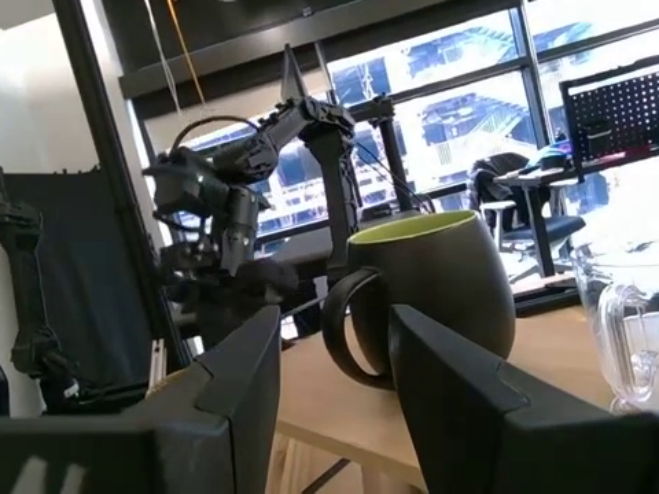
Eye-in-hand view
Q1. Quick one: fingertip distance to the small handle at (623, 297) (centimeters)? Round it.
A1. 13 centimeters

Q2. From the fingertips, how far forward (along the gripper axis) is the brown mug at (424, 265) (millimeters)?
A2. 135 millimeters

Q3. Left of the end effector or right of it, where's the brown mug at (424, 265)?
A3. right

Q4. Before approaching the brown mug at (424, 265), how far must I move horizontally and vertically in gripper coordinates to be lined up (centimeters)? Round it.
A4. right by 6 centimeters / down by 4 centimeters

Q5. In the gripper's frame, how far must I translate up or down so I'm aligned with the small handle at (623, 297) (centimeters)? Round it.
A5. down by 2 centimeters

